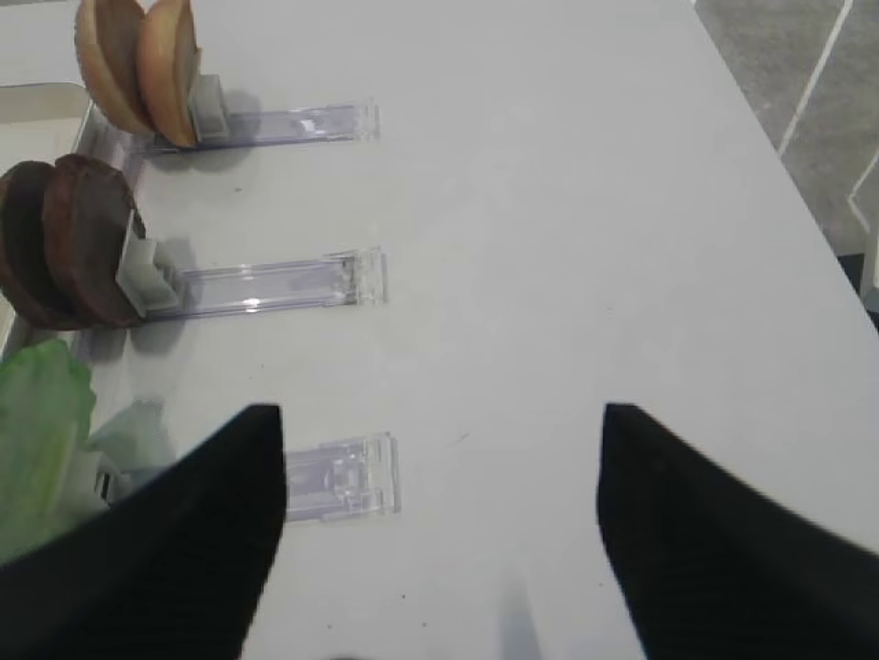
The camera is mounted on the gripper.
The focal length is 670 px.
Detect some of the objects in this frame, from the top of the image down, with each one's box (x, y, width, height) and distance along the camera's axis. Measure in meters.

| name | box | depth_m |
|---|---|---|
| toy burger bun | [74, 0, 78, 133] | 0.400 |
| toy burger bun | [137, 0, 61, 147] | 0.416 |
| clear plastic rail | [141, 76, 238, 79] | 0.468 |
| white tray | [0, 82, 96, 278] | 0.495 |
| clear plastic rail | [146, 248, 240, 74] | 0.406 |
| green toy lettuce | [0, 340, 96, 222] | 0.280 |
| clear plastic rail | [286, 433, 115, 88] | 0.332 |

